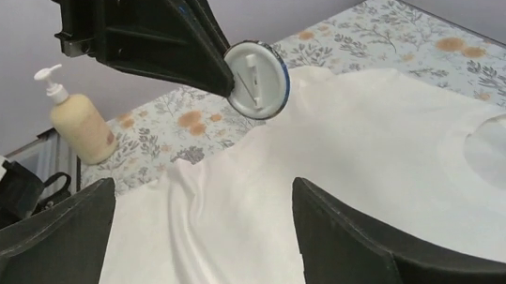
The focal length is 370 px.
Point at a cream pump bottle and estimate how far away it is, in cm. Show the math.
Location: (77, 119)
Endpoints: (41, 70), (104, 159)
Size in pixels = √((104 - 41)² + (159 - 70)²) = 109 px
Physical size ≈ 18.8 cm
Depth = focal length · physical size / size in pixels = 370 · 18.8 / 109 = 63.8 cm
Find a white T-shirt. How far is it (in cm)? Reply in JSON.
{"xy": [202, 283], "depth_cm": 43.6}
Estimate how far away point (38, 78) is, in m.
0.589
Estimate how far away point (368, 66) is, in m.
0.619
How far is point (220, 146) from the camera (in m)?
0.603
